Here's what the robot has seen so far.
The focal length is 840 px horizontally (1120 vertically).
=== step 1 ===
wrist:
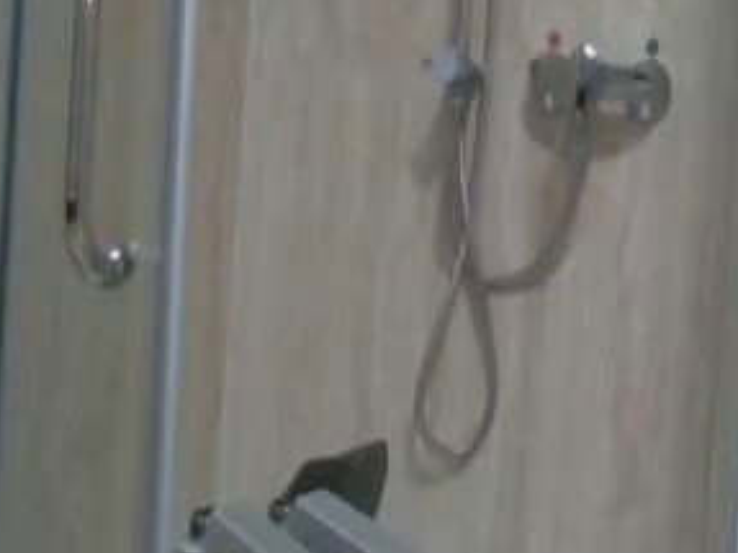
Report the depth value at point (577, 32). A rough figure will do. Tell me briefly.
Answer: Looks like 1.2 m.
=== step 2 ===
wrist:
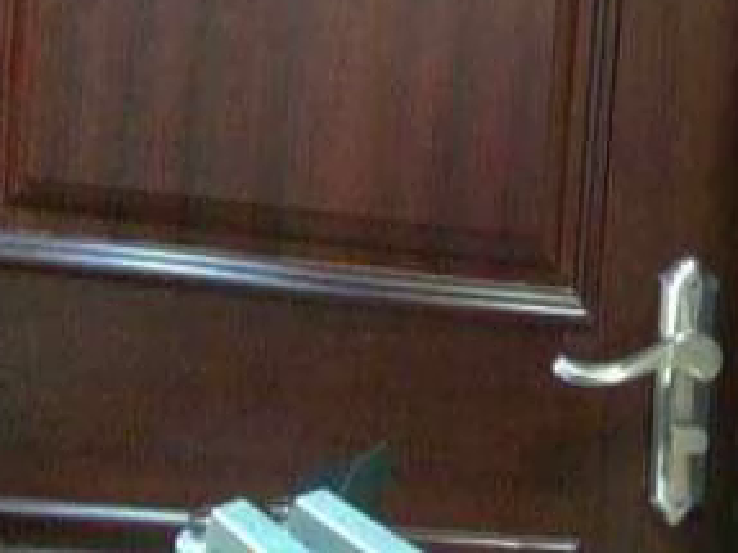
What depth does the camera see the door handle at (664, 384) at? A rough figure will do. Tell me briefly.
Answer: 0.6 m.
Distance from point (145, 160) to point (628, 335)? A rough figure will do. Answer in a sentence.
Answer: That's roughly 0.3 m.
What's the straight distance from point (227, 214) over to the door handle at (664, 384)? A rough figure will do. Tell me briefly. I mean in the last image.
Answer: About 0.3 m.
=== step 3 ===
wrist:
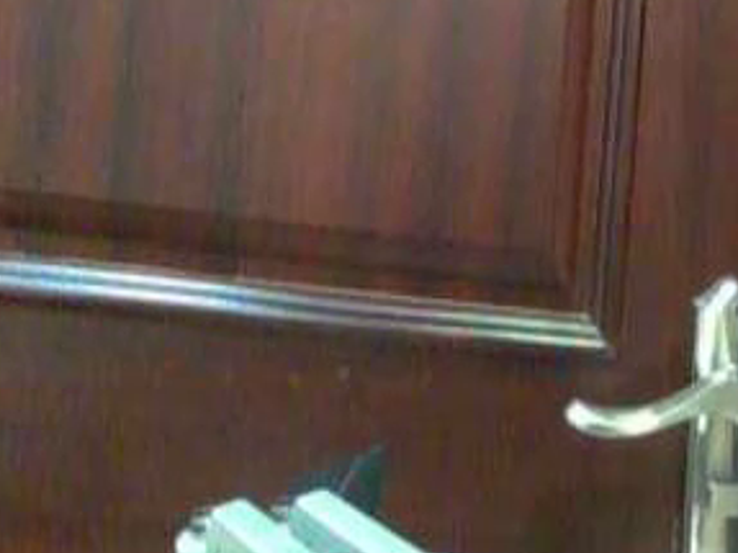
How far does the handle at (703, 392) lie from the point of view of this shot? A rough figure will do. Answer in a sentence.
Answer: I'd say 0.4 m.
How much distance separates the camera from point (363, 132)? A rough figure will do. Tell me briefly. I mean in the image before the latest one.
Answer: Estimated at 0.6 m.
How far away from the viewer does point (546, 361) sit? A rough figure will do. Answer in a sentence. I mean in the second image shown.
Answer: Point (546, 361) sits about 0.6 m away.
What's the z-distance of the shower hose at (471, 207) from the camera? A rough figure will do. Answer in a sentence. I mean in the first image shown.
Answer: The shower hose at (471, 207) sits about 1.2 m away.
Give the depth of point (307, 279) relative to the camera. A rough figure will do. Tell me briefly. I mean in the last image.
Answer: 0.5 m.
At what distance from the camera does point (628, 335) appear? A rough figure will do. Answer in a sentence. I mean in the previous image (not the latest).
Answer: It's roughly 0.6 m from the lens.
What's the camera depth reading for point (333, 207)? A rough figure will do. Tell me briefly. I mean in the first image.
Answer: Somewhere near 1.3 m.
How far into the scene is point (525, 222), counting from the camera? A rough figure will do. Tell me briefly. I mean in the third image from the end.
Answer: Approximately 1.2 m.
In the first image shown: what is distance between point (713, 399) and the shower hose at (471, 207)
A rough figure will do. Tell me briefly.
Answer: ~0.4 m
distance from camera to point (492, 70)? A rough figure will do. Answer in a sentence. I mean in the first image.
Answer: Point (492, 70) sits about 1.2 m away.
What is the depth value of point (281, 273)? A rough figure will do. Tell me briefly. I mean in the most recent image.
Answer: Roughly 0.5 m from the viewpoint.
